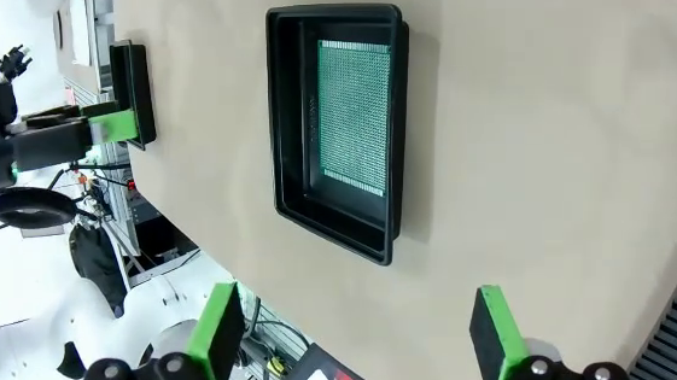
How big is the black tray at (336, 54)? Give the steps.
Real span ≈ 18.8 cm
Edges: (337, 5), (337, 243)
Span in pixels = 243 - 5 = 238 px
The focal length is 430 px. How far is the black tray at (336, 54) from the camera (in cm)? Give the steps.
Depth = focal length × real span / span in pixels = 430 × 18.8 / 238 = 34.0 cm
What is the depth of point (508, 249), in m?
0.277
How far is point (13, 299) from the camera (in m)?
2.350
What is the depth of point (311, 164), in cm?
39.8
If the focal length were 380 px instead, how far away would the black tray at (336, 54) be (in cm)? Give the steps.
Depth = focal length × real span / span in pixels = 380 × 18.8 / 238 = 30.0 cm
